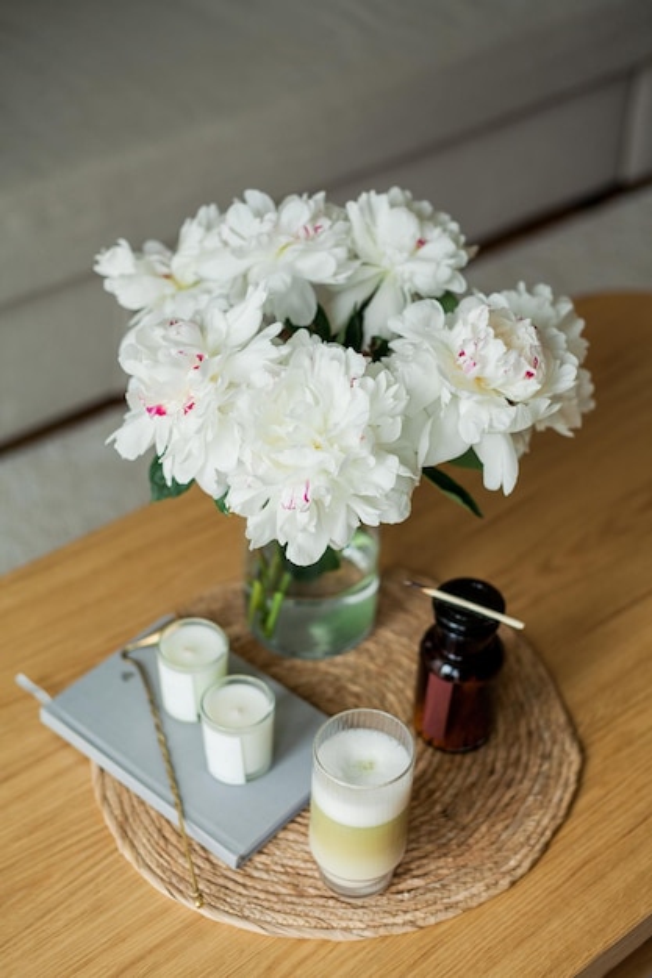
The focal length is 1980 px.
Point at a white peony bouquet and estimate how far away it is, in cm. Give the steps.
Pixel: (330, 366)
Opposite edges: (119, 352), (588, 380)
Size in the image = sqrt((588 - 119)^2 + (380 - 352)^2) = 470 px
Real size ≈ 30.9 cm
Distance from the camera = focal length * real size / size in the image = 1980 * 30.9 / 470 = 130.2 cm
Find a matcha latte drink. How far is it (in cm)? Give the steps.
Pixel: (360, 799)
Opposite edges: (354, 895), (366, 710)
Size in the image = sqrt((366 - 354)^2 + (895 - 710)^2) = 185 px
Real size ≈ 12.3 cm
Distance from the camera = focal length * real size / size in the image = 1980 * 12.3 / 185 = 131.6 cm
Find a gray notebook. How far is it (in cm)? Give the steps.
Pixel: (204, 797)
Opposite edges: (53, 697), (304, 806)
Size in the image = sqrt((304 - 53)^2 + (806 - 697)^2) = 274 px
Real size ≈ 19.6 cm
Distance from the camera = focal length * real size / size in the image = 1980 * 19.6 / 274 = 141.6 cm
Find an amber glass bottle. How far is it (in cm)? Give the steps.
Pixel: (458, 669)
Opposite edges: (447, 750), (471, 578)
Size in the image = sqrt((471 - 447)^2 + (750 - 578)^2) = 174 px
Real size ≈ 12.4 cm
Distance from the camera = focal length * real size / size in the image = 1980 * 12.4 / 174 = 141.1 cm
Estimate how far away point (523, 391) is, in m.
1.280
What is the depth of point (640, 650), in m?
1.531
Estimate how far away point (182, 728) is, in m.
1.444
